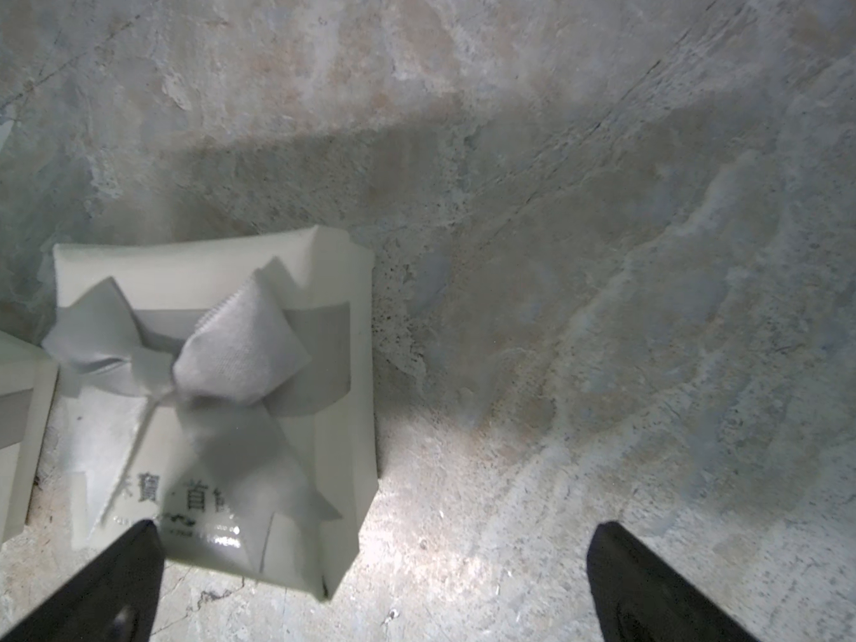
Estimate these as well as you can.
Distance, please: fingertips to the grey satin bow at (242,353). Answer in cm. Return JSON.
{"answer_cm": 5.0}

